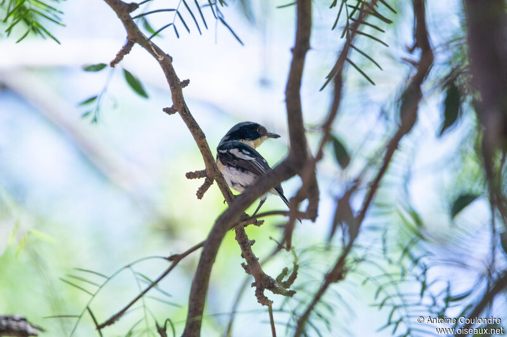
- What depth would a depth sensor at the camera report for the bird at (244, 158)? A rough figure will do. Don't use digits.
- forty-three centimetres
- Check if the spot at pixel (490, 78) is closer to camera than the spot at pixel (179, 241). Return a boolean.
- true
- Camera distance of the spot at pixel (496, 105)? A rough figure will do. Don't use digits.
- twenty-four centimetres
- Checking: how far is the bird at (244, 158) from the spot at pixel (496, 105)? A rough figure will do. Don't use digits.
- twenty-one centimetres
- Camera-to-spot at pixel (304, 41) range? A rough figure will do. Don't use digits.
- twenty-three centimetres
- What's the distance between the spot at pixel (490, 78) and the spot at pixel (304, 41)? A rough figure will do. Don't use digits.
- six centimetres
